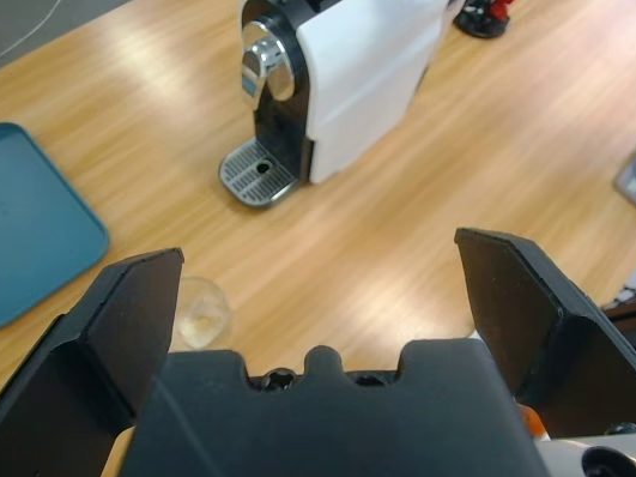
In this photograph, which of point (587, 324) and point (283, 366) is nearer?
point (587, 324)

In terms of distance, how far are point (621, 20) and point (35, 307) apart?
3.482ft

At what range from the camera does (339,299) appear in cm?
42.6

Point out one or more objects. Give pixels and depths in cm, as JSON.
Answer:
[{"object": "cup", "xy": [201, 309], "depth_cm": 40.6}, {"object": "machine", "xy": [344, 58], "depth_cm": 32.2}]

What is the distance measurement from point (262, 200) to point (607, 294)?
0.47 meters

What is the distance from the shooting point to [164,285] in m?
0.11

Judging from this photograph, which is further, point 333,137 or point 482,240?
point 333,137

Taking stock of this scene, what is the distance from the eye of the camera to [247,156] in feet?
1.51

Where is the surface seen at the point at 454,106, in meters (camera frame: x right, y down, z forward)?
(0.209, -0.201, 0.560)

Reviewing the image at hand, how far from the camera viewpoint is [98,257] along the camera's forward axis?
16.11 inches

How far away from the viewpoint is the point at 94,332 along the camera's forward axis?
7.6cm

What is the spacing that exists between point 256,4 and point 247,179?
186 millimetres

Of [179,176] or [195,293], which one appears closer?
[195,293]

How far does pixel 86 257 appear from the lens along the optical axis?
41.4 centimetres

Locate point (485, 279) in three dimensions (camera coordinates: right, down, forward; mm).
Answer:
(51, 13, 106)

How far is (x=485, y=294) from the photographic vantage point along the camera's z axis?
4.14 inches

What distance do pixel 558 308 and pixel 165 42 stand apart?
623mm

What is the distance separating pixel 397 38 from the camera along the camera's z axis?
35.9cm
